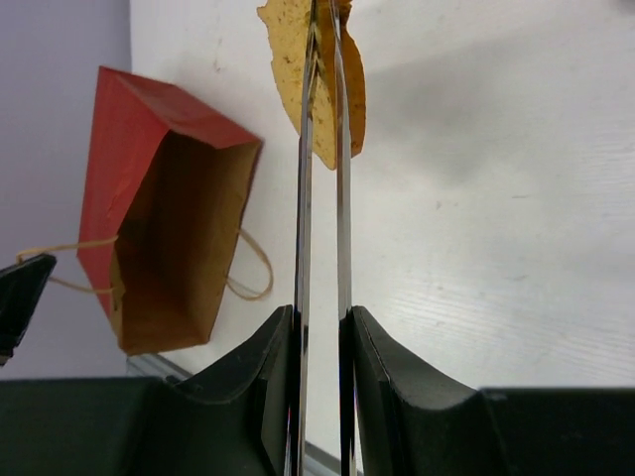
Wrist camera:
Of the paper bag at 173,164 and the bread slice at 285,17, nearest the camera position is the bread slice.
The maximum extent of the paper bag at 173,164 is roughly 351 mm.
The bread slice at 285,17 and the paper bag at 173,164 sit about 506 mm from each other.
